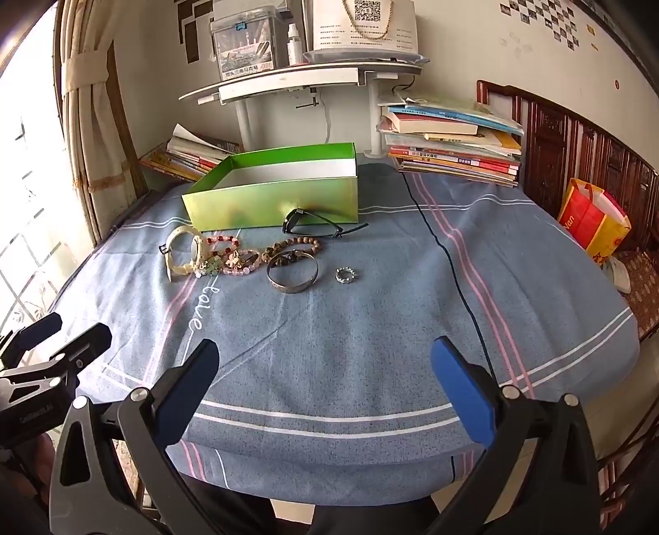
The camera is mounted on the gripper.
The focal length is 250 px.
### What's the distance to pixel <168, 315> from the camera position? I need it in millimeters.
256mm

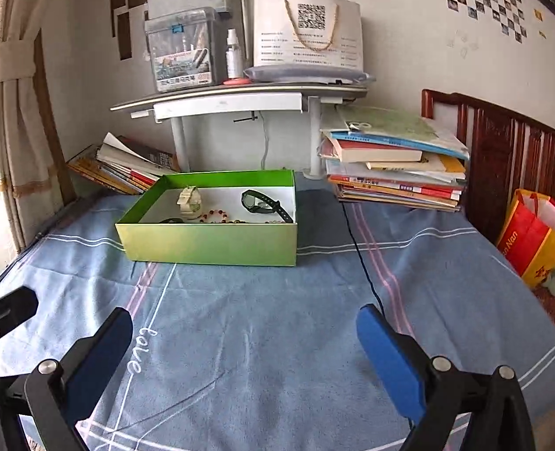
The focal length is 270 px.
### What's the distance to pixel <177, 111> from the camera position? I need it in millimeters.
400mm

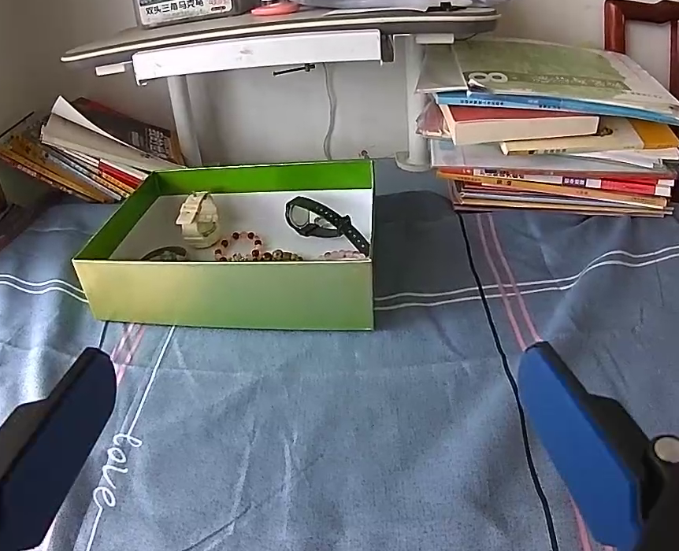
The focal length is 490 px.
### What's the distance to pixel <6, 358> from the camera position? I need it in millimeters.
396mm

